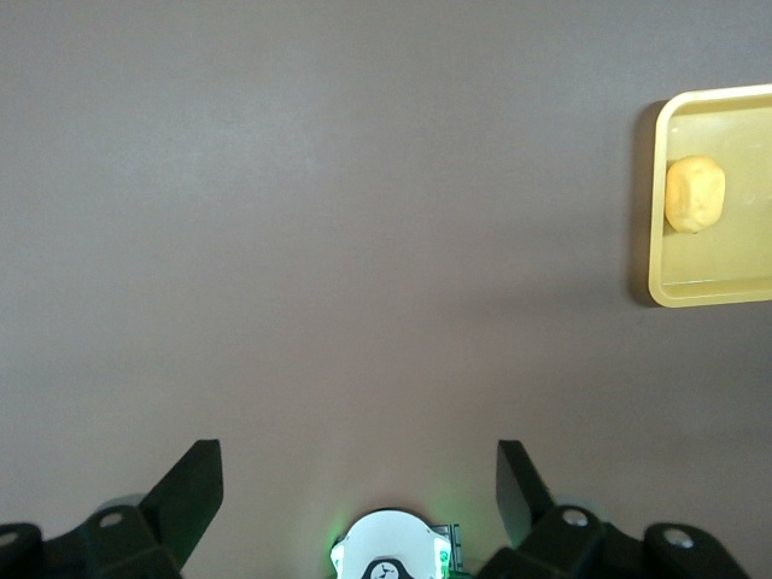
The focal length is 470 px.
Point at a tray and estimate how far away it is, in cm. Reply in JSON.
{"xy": [719, 264], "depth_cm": 61.3}
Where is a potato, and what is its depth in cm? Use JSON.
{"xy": [695, 183], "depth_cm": 54.9}
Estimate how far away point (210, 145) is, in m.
0.593
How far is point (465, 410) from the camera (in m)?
0.669
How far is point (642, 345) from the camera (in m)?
0.638
